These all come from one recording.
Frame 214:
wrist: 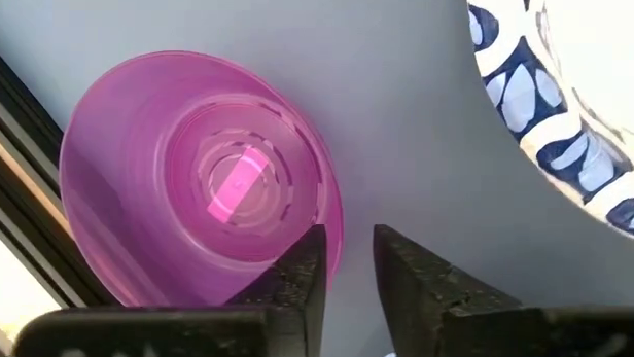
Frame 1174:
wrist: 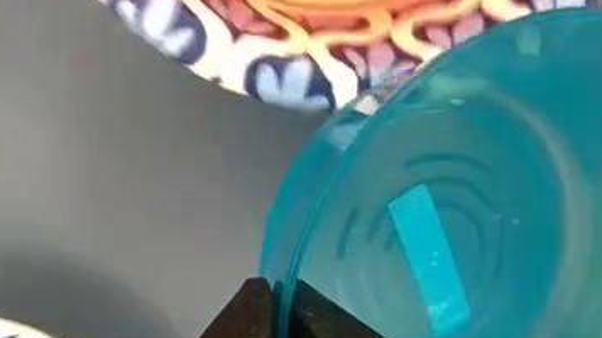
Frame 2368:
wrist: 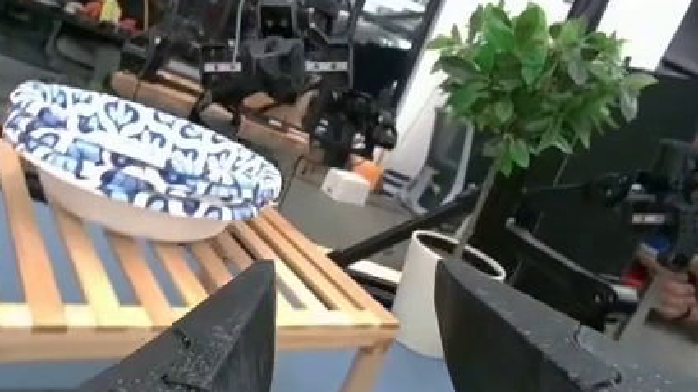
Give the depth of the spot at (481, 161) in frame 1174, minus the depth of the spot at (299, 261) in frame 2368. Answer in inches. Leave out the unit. -11.1
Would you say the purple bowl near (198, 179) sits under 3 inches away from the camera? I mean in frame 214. Nope.
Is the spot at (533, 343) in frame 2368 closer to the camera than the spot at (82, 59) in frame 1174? Yep.
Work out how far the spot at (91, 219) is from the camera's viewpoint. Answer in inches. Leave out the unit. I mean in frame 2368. 12.4
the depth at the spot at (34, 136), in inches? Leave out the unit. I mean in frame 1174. 7.0
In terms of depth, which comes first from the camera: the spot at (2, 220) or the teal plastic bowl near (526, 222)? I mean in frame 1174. teal plastic bowl near (526, 222)
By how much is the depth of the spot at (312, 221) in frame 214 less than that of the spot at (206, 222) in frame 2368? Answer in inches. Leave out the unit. 7.2
